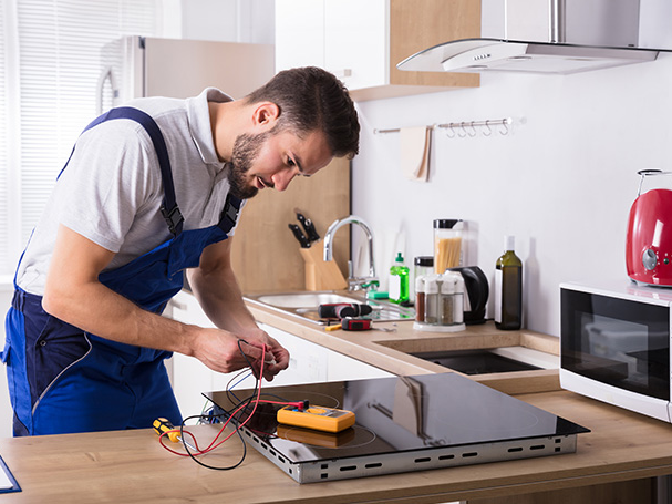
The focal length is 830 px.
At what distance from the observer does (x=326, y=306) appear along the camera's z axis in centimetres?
263

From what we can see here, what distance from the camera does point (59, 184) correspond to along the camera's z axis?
160 cm

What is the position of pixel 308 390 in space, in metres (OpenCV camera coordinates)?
(-0.05, 0.26, 1.58)

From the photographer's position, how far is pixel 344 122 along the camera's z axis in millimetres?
1550

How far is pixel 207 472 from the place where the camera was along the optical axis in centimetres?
118

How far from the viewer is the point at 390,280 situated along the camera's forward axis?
3.03 metres

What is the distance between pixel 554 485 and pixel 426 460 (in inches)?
7.4

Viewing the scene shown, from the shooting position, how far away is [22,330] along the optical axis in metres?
1.70

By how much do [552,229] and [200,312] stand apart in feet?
4.89

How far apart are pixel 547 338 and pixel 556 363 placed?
17cm

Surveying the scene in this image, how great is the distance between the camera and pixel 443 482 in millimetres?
1146

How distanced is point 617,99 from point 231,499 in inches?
60.1

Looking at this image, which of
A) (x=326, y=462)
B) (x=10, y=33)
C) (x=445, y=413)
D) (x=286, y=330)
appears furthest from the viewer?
(x=10, y=33)

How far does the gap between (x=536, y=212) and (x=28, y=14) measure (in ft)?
9.58

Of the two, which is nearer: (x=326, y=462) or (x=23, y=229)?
(x=326, y=462)

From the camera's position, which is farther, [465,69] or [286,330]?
[286,330]

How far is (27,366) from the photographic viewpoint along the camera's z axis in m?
1.69

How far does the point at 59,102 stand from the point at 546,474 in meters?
3.62

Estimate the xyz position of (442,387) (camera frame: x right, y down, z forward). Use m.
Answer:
(0.21, 0.26, 1.62)

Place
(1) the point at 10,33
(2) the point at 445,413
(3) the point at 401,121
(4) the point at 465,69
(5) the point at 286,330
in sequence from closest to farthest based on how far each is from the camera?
(2) the point at 445,413
(4) the point at 465,69
(5) the point at 286,330
(3) the point at 401,121
(1) the point at 10,33

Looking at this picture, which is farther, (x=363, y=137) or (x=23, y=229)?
(x=23, y=229)

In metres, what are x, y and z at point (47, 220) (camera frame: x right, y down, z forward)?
(-0.58, -0.06, 1.66)

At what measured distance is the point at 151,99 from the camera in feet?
5.45
